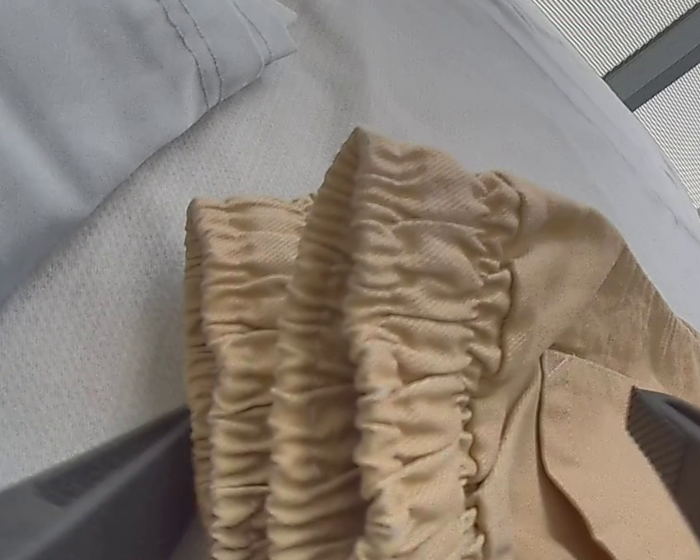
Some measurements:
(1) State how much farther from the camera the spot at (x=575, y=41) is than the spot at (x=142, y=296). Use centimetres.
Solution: 98 centimetres.
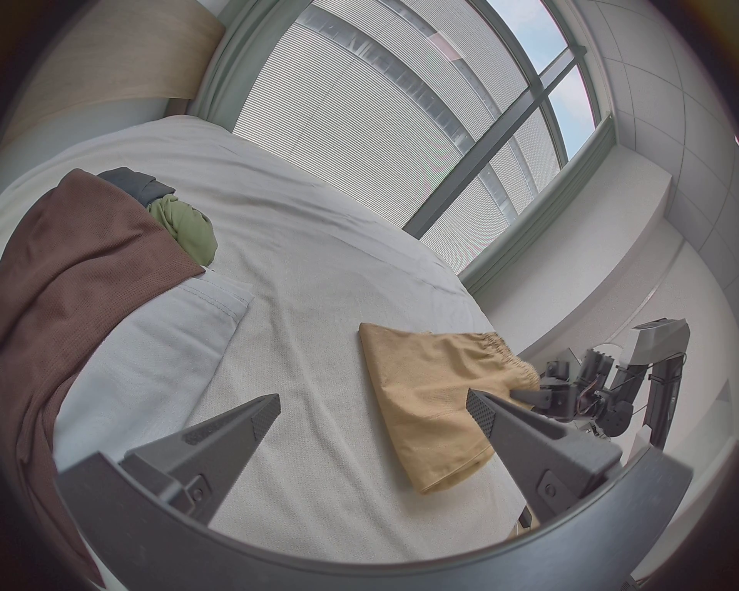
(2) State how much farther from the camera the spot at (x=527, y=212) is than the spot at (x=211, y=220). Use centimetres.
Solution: 115 centimetres.
